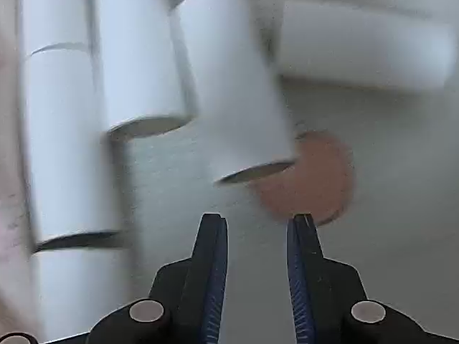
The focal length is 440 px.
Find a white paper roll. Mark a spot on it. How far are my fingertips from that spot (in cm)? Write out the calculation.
Where the fingertips would meet: pixel (266, 228), depth ≈ 13.1 cm
White paper roll: pixel (337, 44), depth ≈ 23.8 cm
Ahead = object depth − fingertip depth = 23.8 − 13.1 = 10.7 cm
Right of the fingertips ≈ 3.9 cm
Down from the fingertips ≈ -7.3 cm
Straight-line distance = √(ahead² + right² + down²) = √(10.7² + 3.9² + (-7.3)²) = 13.5 cm
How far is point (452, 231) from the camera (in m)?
0.25
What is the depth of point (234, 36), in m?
0.24
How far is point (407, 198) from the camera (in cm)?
25.8
